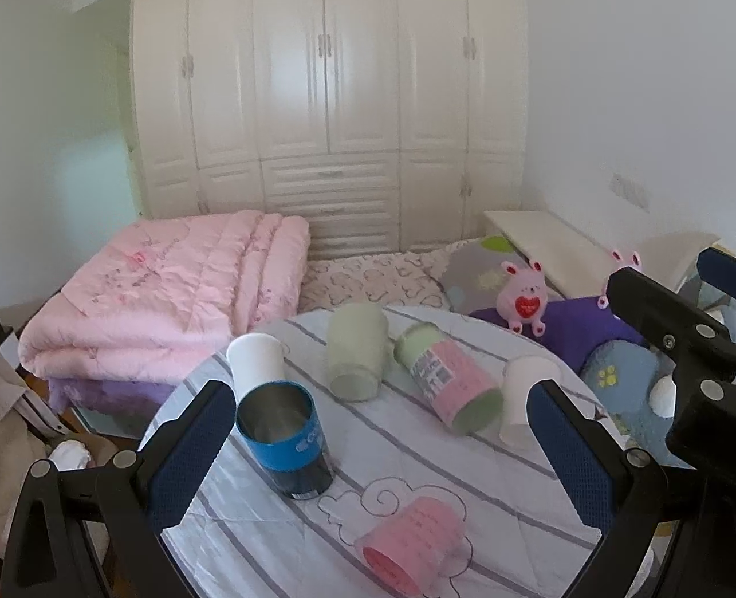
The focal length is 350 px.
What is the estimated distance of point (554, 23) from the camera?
121.8cm

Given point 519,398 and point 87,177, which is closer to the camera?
point 519,398

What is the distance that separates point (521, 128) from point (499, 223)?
2.463 ft

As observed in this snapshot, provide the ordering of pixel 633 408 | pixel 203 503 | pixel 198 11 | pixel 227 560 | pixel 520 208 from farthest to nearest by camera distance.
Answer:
pixel 520 208
pixel 198 11
pixel 633 408
pixel 203 503
pixel 227 560

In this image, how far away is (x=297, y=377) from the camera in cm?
43.7

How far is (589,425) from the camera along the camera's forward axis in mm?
76

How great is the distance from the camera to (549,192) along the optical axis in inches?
66.79

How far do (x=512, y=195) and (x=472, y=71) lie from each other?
2.677 ft

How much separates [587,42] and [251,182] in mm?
1943

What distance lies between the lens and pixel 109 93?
2217 mm

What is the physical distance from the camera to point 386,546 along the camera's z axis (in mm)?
207

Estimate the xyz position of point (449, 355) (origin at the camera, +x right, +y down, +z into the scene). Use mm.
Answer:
(88, 62, 372)

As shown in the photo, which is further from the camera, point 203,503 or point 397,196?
point 397,196

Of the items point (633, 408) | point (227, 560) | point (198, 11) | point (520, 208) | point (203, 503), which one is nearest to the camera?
point (227, 560)

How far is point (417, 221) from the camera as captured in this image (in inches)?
82.42

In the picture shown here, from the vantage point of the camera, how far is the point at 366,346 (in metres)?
0.40

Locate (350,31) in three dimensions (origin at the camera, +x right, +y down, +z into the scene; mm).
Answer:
(-105, -1423, 1494)

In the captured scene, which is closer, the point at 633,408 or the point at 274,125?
the point at 633,408

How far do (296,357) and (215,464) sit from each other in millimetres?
190

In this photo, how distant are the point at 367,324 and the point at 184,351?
648 millimetres

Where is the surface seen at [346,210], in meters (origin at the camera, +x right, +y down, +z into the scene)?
(-0.126, -0.518, 2.029)

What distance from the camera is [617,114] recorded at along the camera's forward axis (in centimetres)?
102.9

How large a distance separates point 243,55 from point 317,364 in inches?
73.45
